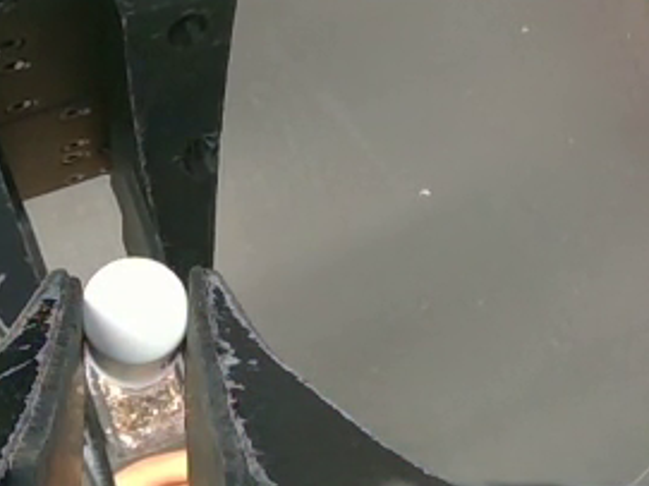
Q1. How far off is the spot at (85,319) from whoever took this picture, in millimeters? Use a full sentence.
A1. In camera coordinates, the spot at (85,319) has a depth of 125 mm.

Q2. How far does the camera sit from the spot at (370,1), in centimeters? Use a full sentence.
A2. The distance from the camera to the spot at (370,1) is 54.0 cm.

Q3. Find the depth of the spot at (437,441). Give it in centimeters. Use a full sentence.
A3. The spot at (437,441) appears at a camera distance of 47.9 cm.

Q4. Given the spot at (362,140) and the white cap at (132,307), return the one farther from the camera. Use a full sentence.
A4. Of the spot at (362,140) and the white cap at (132,307), the more distant from the viewpoint is the spot at (362,140).

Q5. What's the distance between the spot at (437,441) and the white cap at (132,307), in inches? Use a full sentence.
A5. distance from the spot at (437,441) to the white cap at (132,307) is roughly 14.5 in

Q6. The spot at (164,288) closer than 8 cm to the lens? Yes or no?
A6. No

